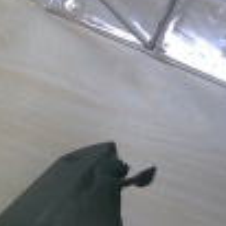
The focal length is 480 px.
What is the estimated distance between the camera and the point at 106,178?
0.089 meters

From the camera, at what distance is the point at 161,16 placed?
277 mm

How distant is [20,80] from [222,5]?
12.6cm

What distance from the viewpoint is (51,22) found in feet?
0.998

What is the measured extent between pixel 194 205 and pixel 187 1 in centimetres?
11.4

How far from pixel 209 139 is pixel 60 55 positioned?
10.3cm

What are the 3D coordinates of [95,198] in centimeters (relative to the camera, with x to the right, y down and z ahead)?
(-0.3, 1.5, 8.5)

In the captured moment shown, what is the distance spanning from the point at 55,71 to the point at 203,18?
0.299ft

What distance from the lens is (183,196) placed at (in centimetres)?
25.4

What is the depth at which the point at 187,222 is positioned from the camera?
250 mm

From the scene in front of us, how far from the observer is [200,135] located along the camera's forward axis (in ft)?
0.839

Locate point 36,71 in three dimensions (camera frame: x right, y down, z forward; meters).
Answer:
(-0.042, -0.024, 0.303)

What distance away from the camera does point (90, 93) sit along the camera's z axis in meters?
0.286

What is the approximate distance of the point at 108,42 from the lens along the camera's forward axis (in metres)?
0.287

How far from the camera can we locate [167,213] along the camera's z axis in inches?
10.06

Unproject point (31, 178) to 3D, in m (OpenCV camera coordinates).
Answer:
(-0.044, 0.038, 0.292)
